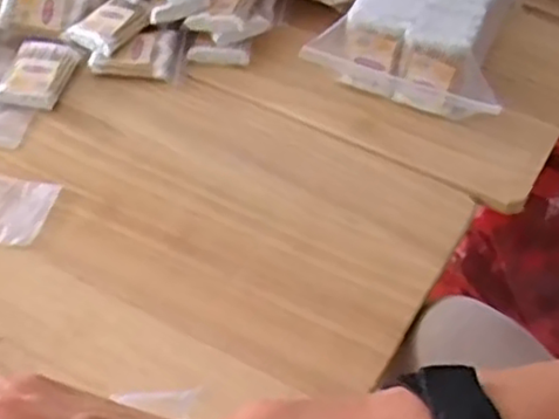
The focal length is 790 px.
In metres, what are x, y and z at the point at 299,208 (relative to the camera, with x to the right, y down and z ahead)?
(0.017, 0.000, 0.656)

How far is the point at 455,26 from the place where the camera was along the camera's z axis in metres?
0.682

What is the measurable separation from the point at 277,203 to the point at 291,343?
13.4 centimetres

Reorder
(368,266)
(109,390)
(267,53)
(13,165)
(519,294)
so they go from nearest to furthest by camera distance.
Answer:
1. (109,390)
2. (368,266)
3. (13,165)
4. (267,53)
5. (519,294)

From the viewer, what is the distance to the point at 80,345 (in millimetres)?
571

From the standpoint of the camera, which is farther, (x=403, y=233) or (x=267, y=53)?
(x=267, y=53)

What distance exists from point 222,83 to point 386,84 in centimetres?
15.8

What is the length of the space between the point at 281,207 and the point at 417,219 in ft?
0.369

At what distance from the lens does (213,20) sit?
741mm

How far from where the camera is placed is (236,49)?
77.1cm

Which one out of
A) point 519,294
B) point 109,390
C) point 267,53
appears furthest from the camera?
point 519,294

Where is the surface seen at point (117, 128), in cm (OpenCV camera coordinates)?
(-14.5, -7.3, 72.1)

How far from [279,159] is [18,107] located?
24.0cm

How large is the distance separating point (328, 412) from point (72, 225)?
0.420 metres

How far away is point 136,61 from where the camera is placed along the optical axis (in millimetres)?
739

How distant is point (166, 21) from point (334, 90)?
0.174m

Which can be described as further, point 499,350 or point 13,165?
point 13,165

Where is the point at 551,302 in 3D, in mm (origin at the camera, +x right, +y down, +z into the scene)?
(389, 133, 1104)

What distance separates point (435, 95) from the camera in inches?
27.32

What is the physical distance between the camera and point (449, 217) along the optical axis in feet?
2.107

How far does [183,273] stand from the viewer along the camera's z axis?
0.612m

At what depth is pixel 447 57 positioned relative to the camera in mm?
672
